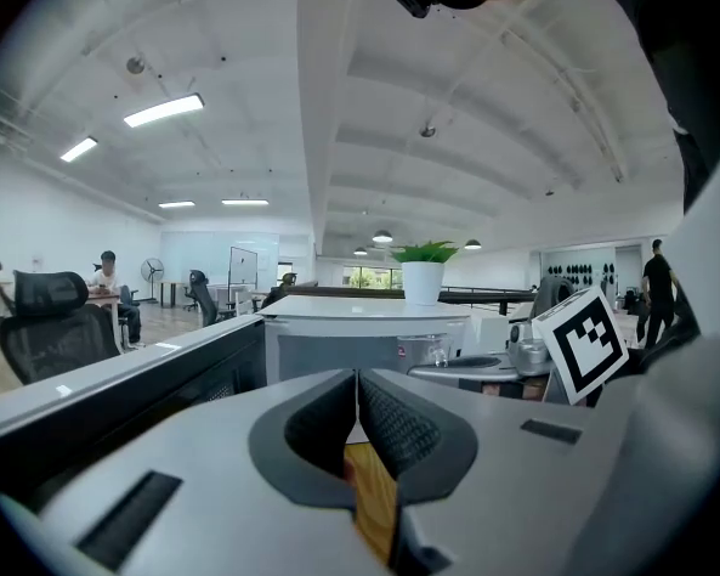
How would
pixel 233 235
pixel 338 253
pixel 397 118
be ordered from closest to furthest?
pixel 397 118
pixel 233 235
pixel 338 253

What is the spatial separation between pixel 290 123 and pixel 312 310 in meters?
4.01

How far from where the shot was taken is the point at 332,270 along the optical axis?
8560mm

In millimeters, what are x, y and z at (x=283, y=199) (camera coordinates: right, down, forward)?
(-2542, -2924, 5458)

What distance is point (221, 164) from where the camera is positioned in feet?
11.35

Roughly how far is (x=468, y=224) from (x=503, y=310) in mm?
7065

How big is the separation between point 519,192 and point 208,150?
8434 millimetres

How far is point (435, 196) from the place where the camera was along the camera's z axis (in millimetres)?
5152

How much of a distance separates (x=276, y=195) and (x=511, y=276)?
8.78 metres

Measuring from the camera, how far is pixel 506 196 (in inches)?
179.82

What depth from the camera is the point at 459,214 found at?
619.4 cm

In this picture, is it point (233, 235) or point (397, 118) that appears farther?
point (233, 235)

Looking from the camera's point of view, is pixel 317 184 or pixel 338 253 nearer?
pixel 317 184

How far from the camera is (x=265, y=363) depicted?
250 millimetres

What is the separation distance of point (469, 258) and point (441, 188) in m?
3.63

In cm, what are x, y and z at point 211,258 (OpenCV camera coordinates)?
(-493.3, -95.7, 507.6)

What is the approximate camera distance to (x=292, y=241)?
5.94 metres

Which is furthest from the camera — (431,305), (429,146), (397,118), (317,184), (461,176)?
(461,176)

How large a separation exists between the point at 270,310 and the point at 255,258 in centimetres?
604.2

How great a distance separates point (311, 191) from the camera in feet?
7.49

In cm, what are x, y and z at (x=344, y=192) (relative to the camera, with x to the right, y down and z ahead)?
(-47.9, -293.0, 521.5)

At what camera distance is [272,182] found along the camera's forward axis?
15.583 feet

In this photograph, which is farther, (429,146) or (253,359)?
(429,146)
